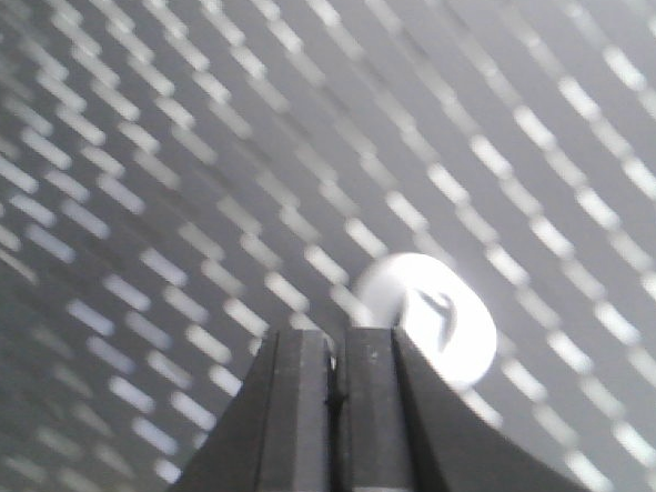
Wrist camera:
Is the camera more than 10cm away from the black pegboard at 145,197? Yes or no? Yes.
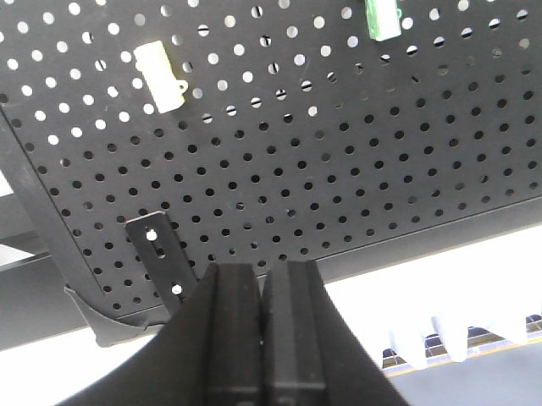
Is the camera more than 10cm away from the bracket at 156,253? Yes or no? Yes.
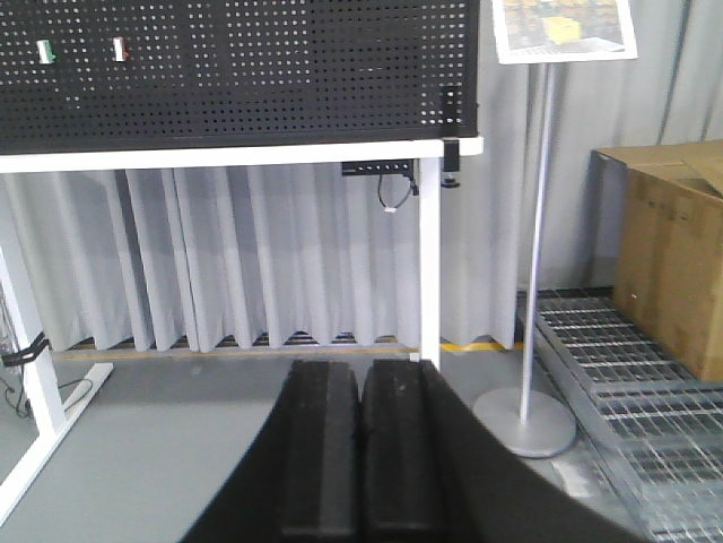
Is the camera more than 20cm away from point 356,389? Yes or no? No.
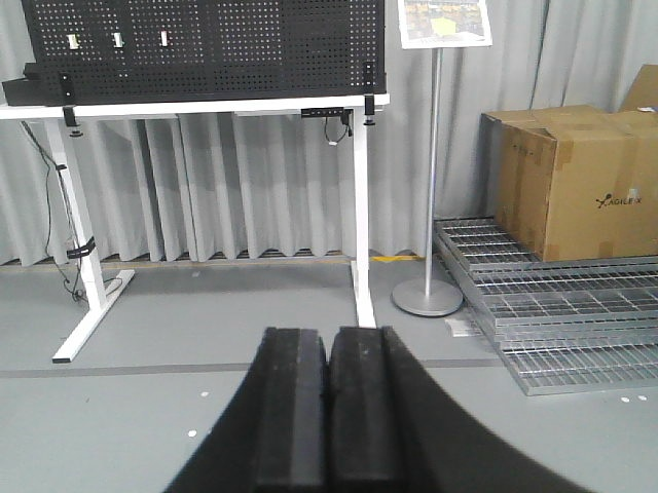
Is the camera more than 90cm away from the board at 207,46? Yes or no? Yes.
